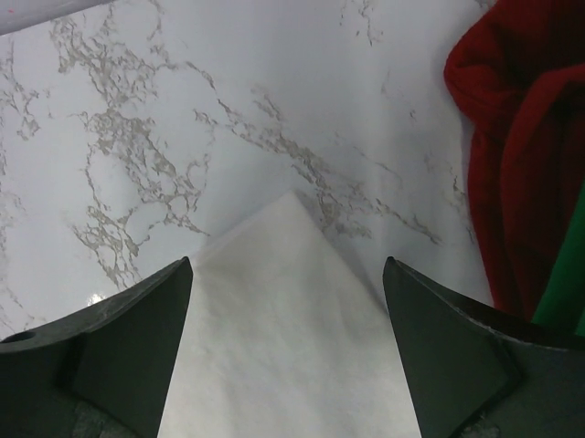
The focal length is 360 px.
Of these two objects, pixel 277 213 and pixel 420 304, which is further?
pixel 277 213

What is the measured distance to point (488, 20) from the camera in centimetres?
12.6

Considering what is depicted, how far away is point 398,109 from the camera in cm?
14.7

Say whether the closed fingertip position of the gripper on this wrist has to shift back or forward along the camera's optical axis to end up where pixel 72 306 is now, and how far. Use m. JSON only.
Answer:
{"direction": "forward", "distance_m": 0.027}

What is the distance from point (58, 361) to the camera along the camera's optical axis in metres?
0.065

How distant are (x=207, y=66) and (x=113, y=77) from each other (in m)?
0.045

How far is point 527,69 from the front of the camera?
5.05 inches

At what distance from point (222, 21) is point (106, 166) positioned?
84mm

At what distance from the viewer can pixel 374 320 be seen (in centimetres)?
15.6

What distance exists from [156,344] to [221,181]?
0.075 metres

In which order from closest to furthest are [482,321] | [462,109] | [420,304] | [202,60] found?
1. [482,321]
2. [420,304]
3. [462,109]
4. [202,60]

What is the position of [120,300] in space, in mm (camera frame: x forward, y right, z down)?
(100, -48, 23)

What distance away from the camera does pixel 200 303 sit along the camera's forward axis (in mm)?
167

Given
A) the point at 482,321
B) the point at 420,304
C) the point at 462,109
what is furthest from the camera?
the point at 462,109

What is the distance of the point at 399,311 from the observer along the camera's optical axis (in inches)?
5.07

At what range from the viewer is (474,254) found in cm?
14.8

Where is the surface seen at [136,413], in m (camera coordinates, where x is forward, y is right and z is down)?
(0.098, -0.043, 0.054)

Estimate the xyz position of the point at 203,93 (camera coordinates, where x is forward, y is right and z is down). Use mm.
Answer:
(157, -38, -56)

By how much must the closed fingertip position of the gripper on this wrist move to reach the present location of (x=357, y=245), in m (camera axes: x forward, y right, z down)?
(0.005, 0.031, -0.010)

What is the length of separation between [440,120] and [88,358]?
0.143 meters

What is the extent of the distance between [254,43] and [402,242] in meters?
0.106

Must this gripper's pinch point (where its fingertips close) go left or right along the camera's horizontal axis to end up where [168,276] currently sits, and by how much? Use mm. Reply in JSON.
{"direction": "left", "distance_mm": 40}

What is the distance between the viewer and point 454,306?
0.094 metres

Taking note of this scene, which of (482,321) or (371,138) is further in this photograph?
(371,138)

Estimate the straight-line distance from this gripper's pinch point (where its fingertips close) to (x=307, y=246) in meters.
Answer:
0.015

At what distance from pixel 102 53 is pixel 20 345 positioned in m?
0.141
